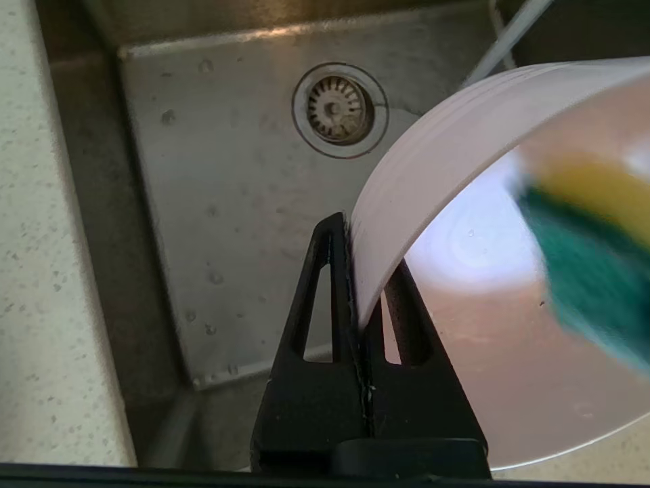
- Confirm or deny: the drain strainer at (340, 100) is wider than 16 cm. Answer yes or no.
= No.
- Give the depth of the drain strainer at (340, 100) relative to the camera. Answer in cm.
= 52.3
